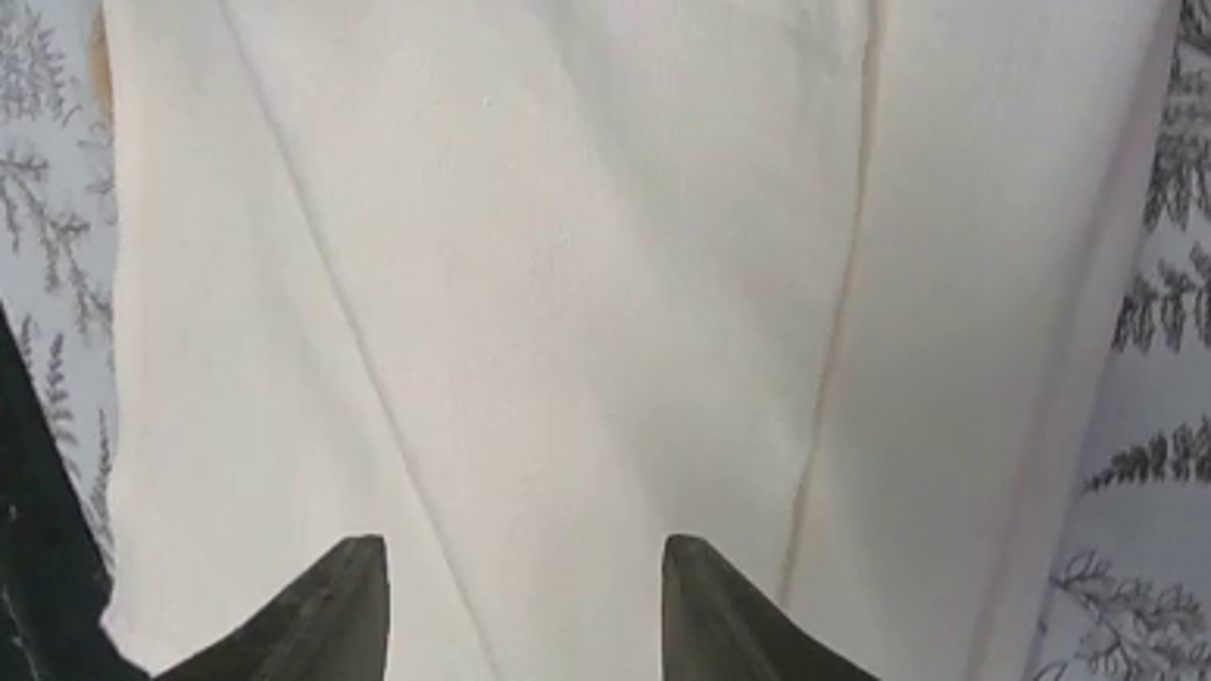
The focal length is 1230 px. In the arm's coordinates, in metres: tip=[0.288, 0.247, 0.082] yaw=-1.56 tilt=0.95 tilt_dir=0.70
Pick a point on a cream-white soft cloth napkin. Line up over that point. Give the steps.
Cream-white soft cloth napkin: pixel (638, 85)
Spot straight below the gripper: (807, 468)
Offset right in the picture ≈ -0.034 m
Offset up in the picture ≈ 0.061 m
Picture right, in the arm's axes = (cos(yaw), sin(yaw)) = (cos(-1.56), sin(-1.56)) = (0.011, -1.000)
Picture up, in the arm's axes = (-sin(yaw), cos(yaw)) = (1.000, 0.011)
Move = offset right * picture right + offset up * picture up = -0.034 * (0.011, -1.000) + 0.061 * (1.000, 0.011) = (0.061, 0.035) m
Target = tip + move = (0.288, 0.247) + (0.061, 0.035) = (0.349, 0.282) m
Length of the move = sqrt(0.061^2 + 0.035^2) = 0.070 m
Lined up to begin with (within 0.02 m)? 0.070 >= 0.02, so no
